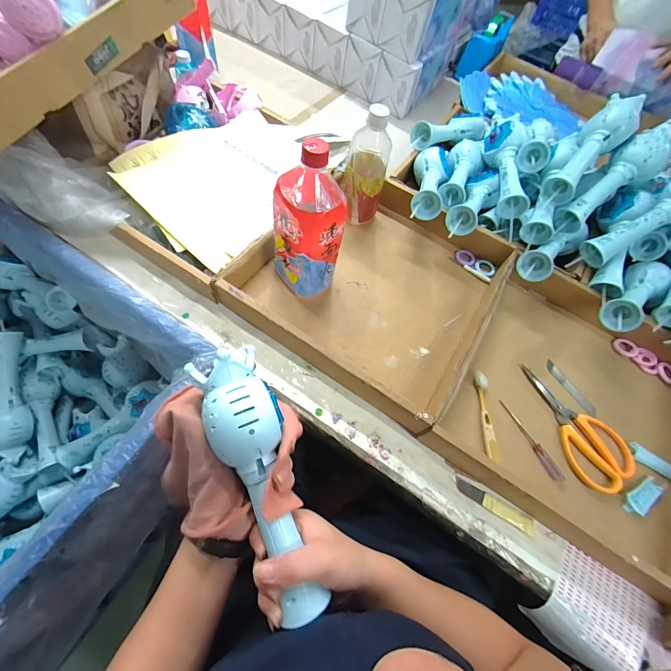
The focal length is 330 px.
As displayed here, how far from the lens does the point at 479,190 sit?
608mm

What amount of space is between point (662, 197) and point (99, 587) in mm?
1032

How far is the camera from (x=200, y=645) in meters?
0.280

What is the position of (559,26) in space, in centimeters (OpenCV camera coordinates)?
(99.3, -136.7, 145.6)

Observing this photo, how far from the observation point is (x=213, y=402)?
0.905 feet

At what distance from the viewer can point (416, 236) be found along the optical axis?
0.622 m

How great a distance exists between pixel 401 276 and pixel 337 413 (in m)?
0.264

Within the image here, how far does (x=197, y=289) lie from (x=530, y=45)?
203.9cm

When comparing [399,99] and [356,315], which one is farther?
[399,99]

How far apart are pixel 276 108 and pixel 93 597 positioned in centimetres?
94.6

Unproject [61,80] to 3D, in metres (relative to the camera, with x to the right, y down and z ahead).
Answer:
(-0.340, -0.317, 0.408)

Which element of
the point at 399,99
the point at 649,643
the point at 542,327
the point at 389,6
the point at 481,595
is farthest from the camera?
the point at 399,99

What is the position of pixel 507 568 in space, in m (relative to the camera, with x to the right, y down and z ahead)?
(0.210, 0.283, 0.400)

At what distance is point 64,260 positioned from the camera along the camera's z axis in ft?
1.518

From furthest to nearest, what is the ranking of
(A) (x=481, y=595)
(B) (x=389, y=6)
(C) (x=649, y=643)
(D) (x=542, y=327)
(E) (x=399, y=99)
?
(E) (x=399, y=99)
(B) (x=389, y=6)
(D) (x=542, y=327)
(A) (x=481, y=595)
(C) (x=649, y=643)

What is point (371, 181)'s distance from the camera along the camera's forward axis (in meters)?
0.539

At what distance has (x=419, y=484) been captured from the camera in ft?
1.382

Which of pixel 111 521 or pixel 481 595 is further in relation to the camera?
pixel 481 595

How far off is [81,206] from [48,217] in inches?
2.02

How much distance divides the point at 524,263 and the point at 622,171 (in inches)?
9.04

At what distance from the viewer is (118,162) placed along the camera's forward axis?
52.0 centimetres

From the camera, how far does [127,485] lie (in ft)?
1.246
